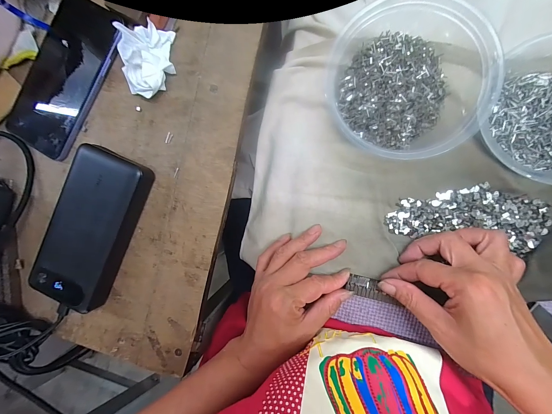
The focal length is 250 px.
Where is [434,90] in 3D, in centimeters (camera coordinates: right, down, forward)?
(15.2, -11.1, 24.0)

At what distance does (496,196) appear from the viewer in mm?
239

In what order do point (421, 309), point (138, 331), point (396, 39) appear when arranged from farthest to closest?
point (138, 331)
point (396, 39)
point (421, 309)

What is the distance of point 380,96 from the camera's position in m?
0.23

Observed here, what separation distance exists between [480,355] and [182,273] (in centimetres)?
25.4

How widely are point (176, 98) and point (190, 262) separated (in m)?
0.17

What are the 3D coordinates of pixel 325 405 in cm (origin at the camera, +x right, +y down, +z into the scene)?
(3.3, 13.1, 16.5)

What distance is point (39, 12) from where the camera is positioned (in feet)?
0.87

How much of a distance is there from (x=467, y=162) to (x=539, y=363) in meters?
0.17

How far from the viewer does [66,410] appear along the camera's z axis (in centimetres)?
118.0

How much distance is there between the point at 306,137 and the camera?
269 millimetres

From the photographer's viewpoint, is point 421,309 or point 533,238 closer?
point 421,309

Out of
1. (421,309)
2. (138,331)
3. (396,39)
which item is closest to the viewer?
(421,309)

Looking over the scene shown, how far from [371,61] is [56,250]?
1.158ft

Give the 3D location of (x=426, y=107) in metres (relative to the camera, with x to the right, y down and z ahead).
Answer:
(0.145, -0.096, 0.241)

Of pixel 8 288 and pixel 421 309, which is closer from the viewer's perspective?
pixel 421 309

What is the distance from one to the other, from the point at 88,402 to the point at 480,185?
5.967 feet

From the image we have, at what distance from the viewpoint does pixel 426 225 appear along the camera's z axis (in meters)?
0.25

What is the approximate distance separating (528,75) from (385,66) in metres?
0.13

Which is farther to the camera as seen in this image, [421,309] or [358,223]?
[358,223]

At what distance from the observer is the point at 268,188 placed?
0.921 ft

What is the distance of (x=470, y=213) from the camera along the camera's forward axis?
237mm

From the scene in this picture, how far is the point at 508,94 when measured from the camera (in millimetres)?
232
